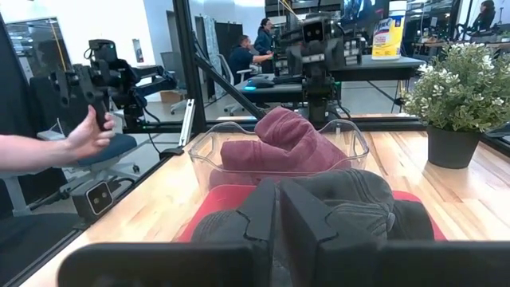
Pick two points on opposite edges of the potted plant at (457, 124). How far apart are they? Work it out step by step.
Physical size ≈ 22.2 cm
Opposite edges: (457, 44), (457, 168)
Size in pixels = 168 - 44 = 124 px
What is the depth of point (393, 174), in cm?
48.4
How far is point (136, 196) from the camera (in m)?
0.486
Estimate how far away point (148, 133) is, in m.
0.854
